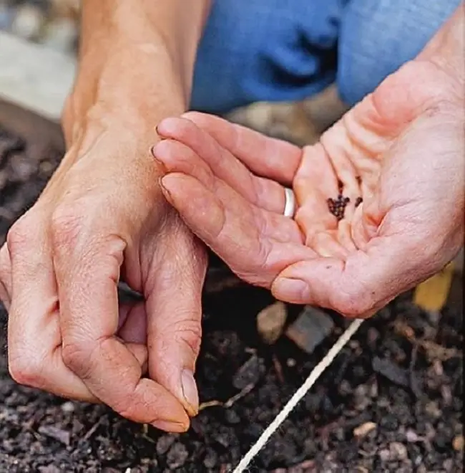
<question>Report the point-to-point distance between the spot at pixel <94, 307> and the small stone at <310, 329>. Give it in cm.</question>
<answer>Roughly 16.5 centimeters.</answer>
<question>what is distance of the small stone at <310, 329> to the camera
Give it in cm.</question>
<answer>68.6 centimeters, roughly.</answer>
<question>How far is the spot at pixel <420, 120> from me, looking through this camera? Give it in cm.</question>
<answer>It's 64.1 centimeters away.</answer>
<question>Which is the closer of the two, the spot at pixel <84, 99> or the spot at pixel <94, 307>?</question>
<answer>It's the spot at pixel <94, 307>.</answer>
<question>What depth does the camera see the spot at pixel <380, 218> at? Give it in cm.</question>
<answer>Somewhere near 62.4 centimeters.</answer>
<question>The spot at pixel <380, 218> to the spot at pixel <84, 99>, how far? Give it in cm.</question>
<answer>Approximately 14.3 centimeters.</answer>
